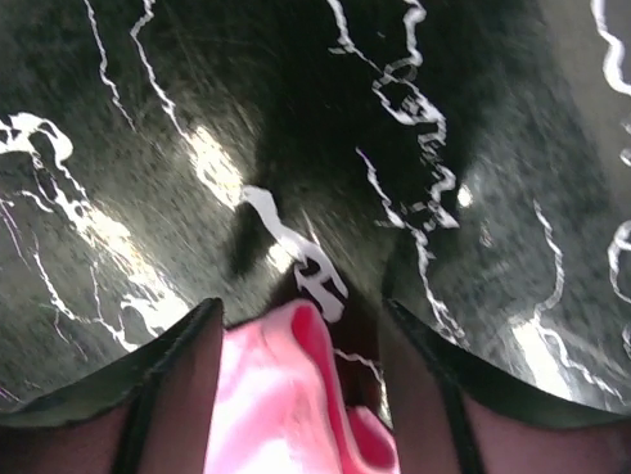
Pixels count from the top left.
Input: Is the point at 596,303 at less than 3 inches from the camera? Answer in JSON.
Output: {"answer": false}
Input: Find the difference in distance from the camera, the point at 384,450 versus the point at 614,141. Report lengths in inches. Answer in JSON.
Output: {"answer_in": 1.8}
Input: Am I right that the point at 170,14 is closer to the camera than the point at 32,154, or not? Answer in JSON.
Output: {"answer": true}
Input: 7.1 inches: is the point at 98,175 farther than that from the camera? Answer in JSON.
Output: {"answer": false}
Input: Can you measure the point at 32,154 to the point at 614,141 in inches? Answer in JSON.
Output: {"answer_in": 6.1}
